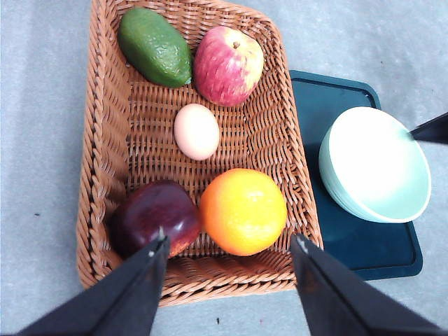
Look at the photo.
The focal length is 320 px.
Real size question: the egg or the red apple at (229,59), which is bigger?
the red apple
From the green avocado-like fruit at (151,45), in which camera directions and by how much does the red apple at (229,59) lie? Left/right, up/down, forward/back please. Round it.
right: 3 inches, down: 0 inches, forward: 0 inches
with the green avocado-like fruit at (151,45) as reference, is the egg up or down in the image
down
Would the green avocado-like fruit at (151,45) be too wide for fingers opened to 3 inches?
nope
